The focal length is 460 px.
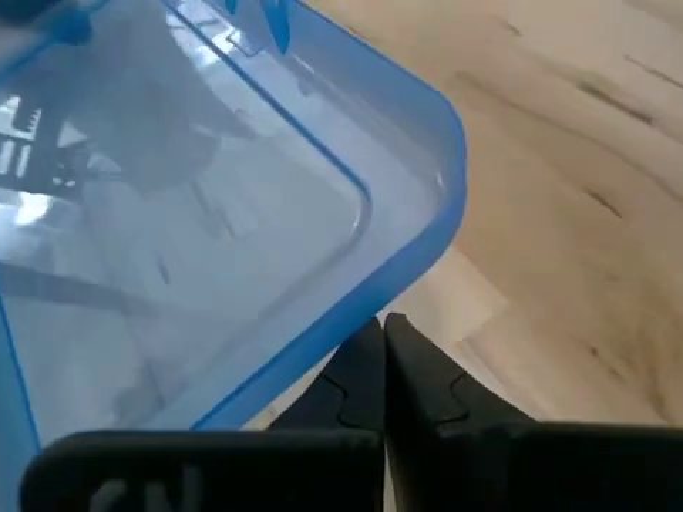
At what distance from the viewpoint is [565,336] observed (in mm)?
124

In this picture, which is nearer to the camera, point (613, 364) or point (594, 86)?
point (613, 364)

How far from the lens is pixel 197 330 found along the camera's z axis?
140mm

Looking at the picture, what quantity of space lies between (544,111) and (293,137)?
93 millimetres

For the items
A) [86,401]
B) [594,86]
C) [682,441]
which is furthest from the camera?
[594,86]

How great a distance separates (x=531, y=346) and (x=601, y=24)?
14.8 centimetres

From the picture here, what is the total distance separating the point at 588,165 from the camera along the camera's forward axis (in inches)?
6.03

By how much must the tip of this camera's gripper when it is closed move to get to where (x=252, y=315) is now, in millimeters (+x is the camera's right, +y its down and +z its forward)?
(-36, -1, 30)

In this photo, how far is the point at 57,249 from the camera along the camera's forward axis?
0.17m

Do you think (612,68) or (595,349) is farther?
(612,68)

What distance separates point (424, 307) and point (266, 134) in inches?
3.60

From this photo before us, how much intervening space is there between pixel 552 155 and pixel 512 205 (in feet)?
0.09

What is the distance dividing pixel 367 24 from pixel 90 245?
0.16m

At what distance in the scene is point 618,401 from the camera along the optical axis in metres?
0.11

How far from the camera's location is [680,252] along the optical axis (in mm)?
131

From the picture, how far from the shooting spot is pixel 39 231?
0.579ft

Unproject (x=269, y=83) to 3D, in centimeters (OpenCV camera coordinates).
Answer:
(-3.0, -7.2, 18.9)

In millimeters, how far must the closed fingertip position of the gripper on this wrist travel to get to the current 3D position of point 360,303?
26

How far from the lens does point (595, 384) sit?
0.12 m

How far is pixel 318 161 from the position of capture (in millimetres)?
164

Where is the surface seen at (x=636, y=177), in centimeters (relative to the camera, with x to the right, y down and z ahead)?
(9.5, -2.5, 14.7)

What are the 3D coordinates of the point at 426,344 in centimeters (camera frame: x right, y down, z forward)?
(1.6, 1.7, 8.7)

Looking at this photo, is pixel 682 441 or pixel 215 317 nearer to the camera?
pixel 682 441

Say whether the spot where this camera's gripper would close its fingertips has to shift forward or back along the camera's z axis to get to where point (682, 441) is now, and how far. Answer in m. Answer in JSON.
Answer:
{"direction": "back", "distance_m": 0.075}

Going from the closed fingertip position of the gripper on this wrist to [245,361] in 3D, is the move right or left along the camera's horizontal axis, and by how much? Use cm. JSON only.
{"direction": "left", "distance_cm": 3.6}

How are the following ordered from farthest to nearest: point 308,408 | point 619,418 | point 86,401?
point 86,401 > point 619,418 > point 308,408
